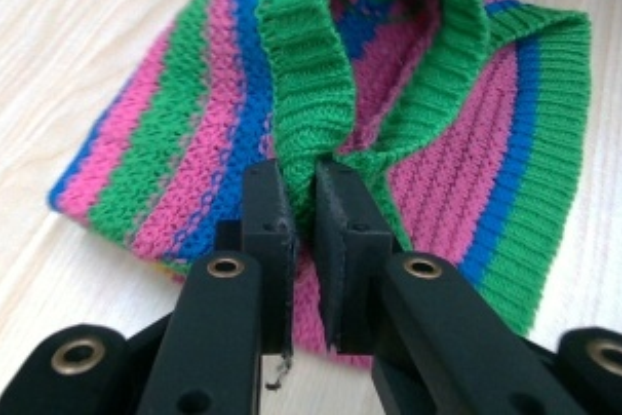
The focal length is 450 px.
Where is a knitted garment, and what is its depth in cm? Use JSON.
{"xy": [341, 52], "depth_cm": 10.2}
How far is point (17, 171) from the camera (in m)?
0.18
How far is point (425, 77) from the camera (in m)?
0.14
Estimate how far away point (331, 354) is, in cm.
12.5
